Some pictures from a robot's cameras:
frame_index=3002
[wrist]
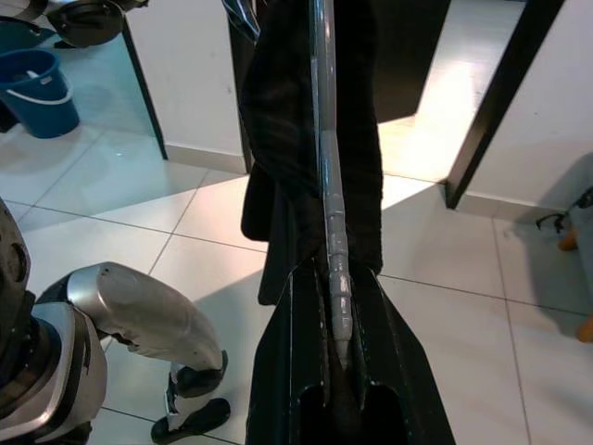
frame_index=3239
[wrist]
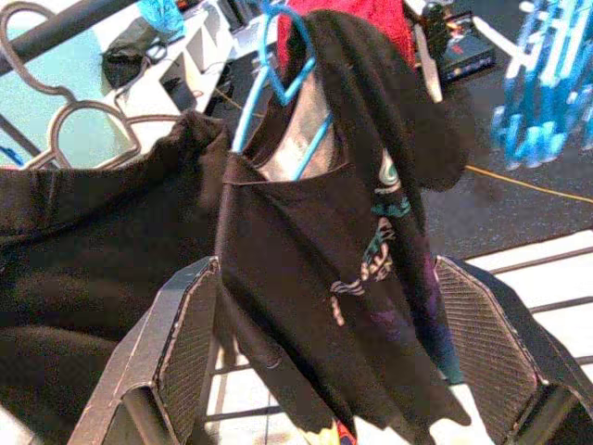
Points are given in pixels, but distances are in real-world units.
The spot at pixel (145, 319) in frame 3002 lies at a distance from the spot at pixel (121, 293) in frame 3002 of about 5 centimeters.
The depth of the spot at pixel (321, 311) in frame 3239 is 41 centimeters.
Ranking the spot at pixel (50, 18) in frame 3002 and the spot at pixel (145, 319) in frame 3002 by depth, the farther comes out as the spot at pixel (145, 319) in frame 3002.
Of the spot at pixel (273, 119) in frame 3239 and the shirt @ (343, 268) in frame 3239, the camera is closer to the spot at pixel (273, 119) in frame 3239.
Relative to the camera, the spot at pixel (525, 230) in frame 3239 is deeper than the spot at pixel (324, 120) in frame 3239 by 57 centimeters.
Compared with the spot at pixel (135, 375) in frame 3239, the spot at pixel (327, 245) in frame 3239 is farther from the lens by 31 centimeters.
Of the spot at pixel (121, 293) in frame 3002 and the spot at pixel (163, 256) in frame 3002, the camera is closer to the spot at pixel (121, 293) in frame 3002.
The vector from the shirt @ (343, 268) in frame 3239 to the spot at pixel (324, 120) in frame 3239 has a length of 16 centimeters.
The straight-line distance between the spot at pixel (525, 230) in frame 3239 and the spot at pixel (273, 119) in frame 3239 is 85 centimeters.
